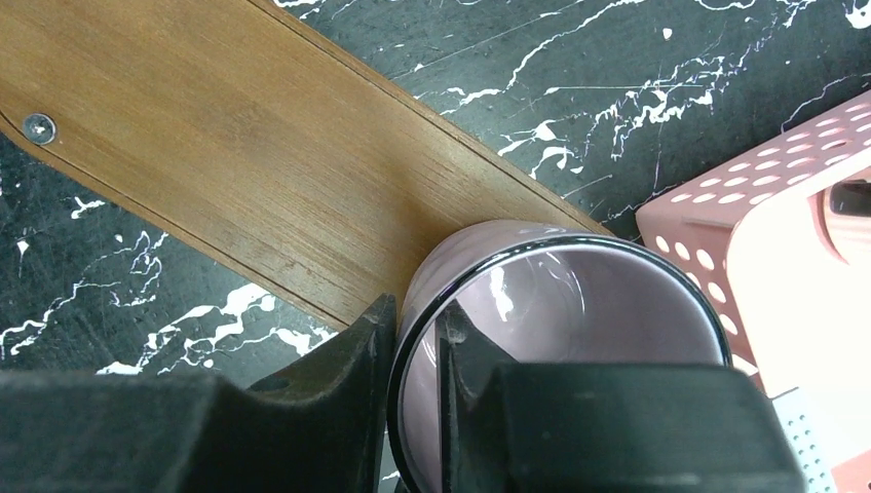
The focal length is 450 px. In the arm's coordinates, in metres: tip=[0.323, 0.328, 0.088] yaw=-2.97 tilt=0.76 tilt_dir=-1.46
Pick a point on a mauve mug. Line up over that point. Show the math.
Mauve mug: at (572, 297)
Going straight down, the gripper lands at: (412, 303)
Error right in the image ≈ 0.067 m
Error up in the image ≈ -0.006 m
Image right, in the arm's axes = (cos(yaw), sin(yaw)) = (cos(-2.97), sin(-2.97)) = (-0.985, -0.171)
Image up, in the arm's axes = (-sin(yaw), cos(yaw)) = (0.171, -0.985)
Move = error right × image right + error up × image up = 0.067 × (-0.985, -0.171) + (-0.006) × (0.171, -0.985) = (-0.067, -0.006) m
New position = tip + move = (0.323, 0.328) + (-0.067, -0.006) = (0.256, 0.322) m
Length of the move = √((-0.067)² + (-0.006)²) = 0.067 m
Lined up before moving (within 0.02 m)? 0.067 ≥ 0.02, so no
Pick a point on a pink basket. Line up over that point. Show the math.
Pink basket: at (745, 226)
Going straight down, the gripper lands at: (412, 303)
Error right in the image ≈ 0.103 m
Error up in the image ≈ 0.026 m
Image right, in the arm's axes = (cos(yaw), sin(yaw)) = (cos(-2.97), sin(-2.97)) = (-0.985, -0.171)
Image up, in the arm's axes = (-sin(yaw), cos(yaw)) = (0.171, -0.985)
Move = error right × image right + error up × image up = 0.103 × (-0.985, -0.171) + 0.026 × (0.171, -0.985) = (-0.097, -0.043) m
New position = tip + move = (0.323, 0.328) + (-0.097, -0.043) = (0.226, 0.285) m
Length of the move = √((-0.097)² + (-0.043)²) = 0.106 m
Lined up before moving (within 0.02 m)? 0.106 ≥ 0.02, so no
